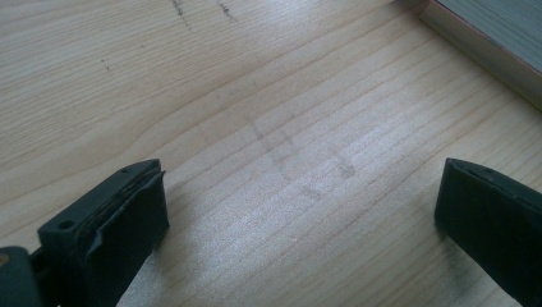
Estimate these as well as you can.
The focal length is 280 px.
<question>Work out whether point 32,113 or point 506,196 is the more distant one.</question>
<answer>point 32,113</answer>
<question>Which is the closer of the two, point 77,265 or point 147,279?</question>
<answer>point 77,265</answer>
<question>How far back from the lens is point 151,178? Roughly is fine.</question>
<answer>around 8 centimeters</answer>
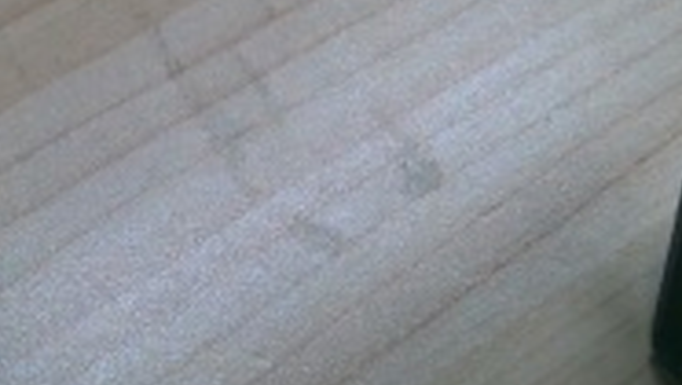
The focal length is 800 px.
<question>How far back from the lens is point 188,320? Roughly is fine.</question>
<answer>around 10 centimeters</answer>
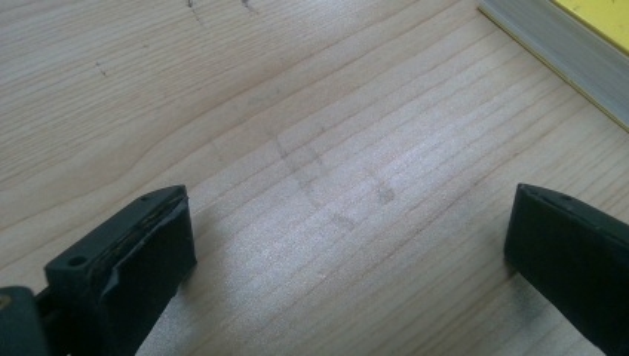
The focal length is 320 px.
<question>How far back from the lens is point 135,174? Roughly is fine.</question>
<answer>around 11 centimeters</answer>
